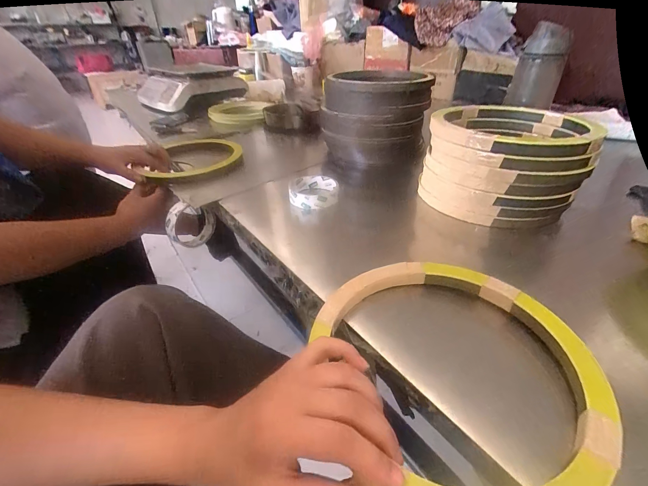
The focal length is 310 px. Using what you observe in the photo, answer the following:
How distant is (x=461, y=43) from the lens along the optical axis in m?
1.050

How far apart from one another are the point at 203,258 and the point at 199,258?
2.2cm

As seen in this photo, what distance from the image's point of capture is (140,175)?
23.74 inches

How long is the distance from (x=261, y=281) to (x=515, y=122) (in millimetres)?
811

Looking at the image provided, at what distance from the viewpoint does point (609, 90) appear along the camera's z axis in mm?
941

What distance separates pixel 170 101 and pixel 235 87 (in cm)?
23.6

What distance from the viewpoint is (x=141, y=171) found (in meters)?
0.604

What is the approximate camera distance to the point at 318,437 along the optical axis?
0.187 metres

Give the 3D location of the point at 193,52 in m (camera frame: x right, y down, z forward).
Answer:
(-0.800, -1.163, 1.893)

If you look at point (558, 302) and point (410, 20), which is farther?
point (410, 20)

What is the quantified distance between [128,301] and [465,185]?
0.456m

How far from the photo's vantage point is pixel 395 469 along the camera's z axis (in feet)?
0.595

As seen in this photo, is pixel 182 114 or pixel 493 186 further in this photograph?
pixel 182 114

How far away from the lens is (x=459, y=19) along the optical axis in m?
1.058

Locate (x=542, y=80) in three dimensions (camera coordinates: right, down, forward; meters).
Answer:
(0.390, -0.290, 0.553)

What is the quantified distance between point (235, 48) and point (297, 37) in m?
0.311

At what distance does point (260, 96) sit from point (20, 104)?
724mm

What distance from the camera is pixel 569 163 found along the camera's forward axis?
0.392 meters

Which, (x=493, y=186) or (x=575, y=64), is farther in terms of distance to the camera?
(x=575, y=64)

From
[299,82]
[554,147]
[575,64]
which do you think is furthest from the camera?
[299,82]

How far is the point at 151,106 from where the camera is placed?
116.7 cm

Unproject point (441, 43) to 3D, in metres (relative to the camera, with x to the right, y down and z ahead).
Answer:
(0.414, -0.704, 1.089)

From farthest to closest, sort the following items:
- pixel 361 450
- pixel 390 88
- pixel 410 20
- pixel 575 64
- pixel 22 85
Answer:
pixel 410 20, pixel 575 64, pixel 22 85, pixel 390 88, pixel 361 450
